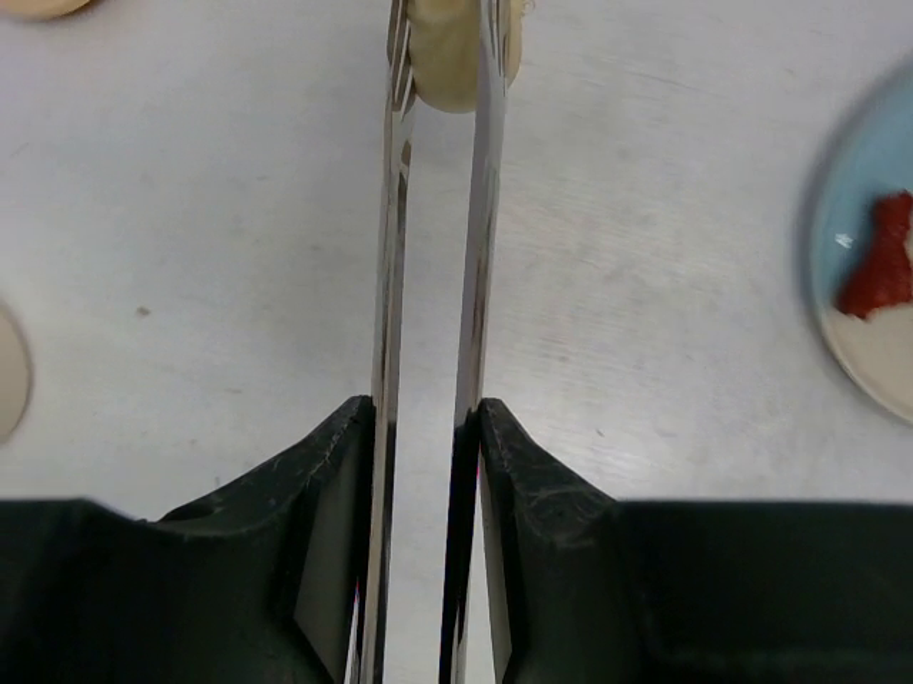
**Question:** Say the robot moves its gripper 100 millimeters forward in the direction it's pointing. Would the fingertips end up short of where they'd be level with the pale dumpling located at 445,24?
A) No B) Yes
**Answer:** A

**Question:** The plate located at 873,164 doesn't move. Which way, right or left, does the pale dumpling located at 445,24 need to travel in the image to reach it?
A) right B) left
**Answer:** A

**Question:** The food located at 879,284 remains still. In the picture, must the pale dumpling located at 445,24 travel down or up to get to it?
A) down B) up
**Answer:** A

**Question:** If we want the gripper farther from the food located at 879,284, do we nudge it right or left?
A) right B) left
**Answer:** B

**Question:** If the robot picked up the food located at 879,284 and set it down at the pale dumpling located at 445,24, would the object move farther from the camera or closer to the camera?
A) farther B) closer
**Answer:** B

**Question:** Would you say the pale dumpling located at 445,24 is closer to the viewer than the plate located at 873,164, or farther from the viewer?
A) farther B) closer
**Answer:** B

